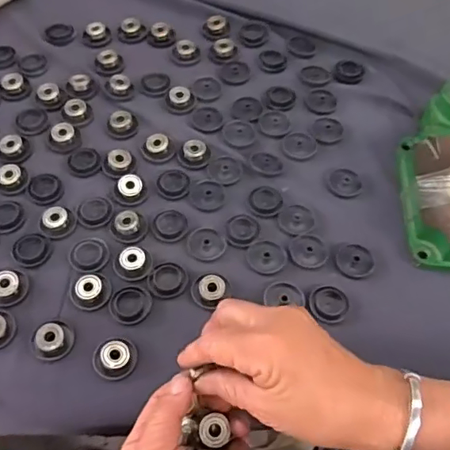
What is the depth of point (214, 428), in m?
0.354
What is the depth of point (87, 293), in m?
0.448
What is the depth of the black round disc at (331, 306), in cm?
45.6
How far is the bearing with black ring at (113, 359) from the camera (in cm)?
42.7
